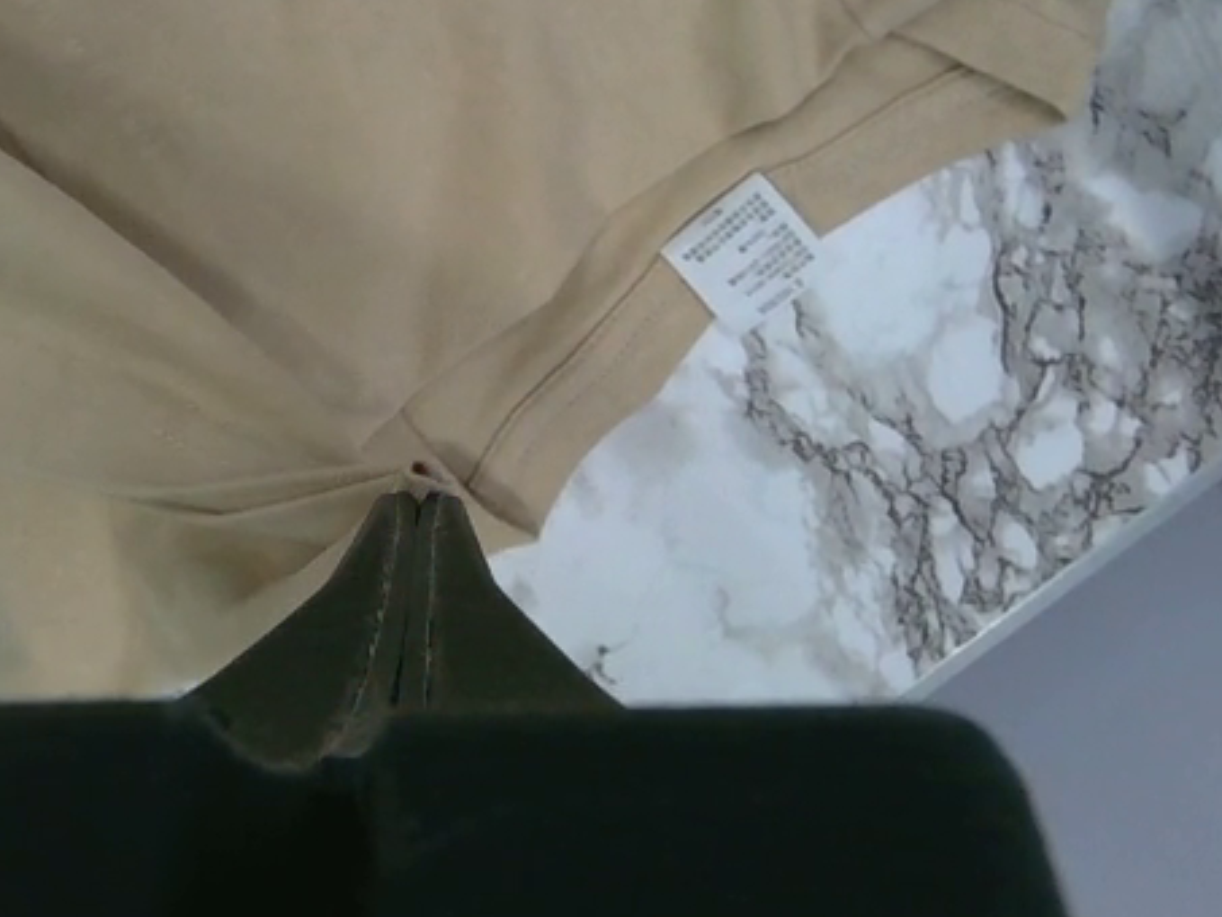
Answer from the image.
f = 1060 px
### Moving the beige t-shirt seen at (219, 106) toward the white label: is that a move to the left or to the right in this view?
right

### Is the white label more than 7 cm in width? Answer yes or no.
No

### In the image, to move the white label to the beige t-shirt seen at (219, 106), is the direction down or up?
up

